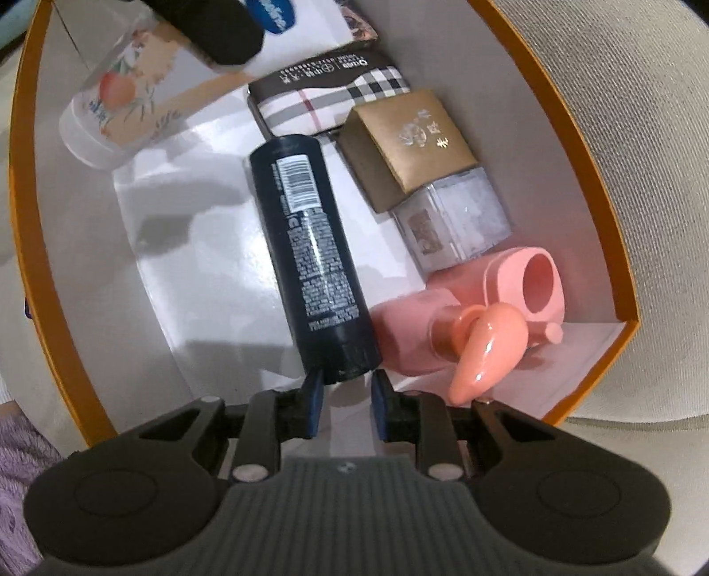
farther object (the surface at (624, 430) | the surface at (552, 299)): surface at (624, 430)
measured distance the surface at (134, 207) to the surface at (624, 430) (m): 0.405
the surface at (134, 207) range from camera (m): 0.174
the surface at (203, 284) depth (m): 0.185
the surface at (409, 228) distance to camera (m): 0.197
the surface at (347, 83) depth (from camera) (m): 0.188
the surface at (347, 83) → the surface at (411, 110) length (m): 0.054
